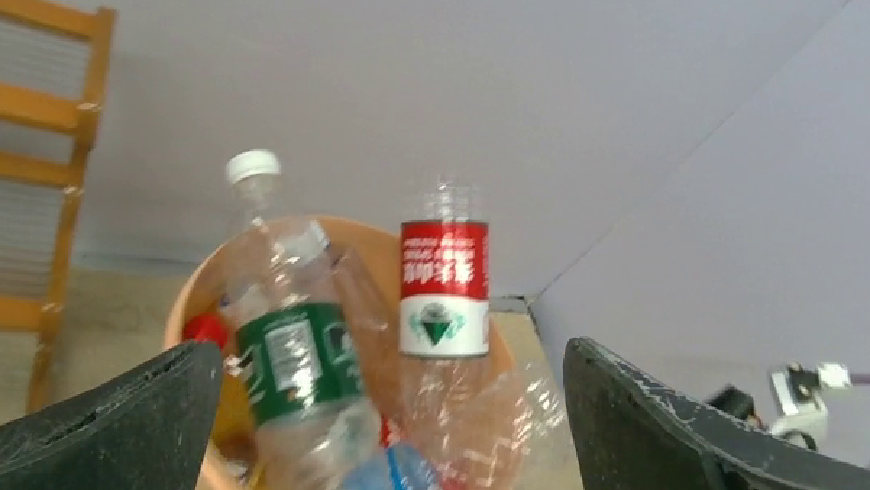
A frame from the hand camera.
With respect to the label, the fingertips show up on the right side of the frame.
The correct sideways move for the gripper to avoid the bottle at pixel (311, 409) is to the right.
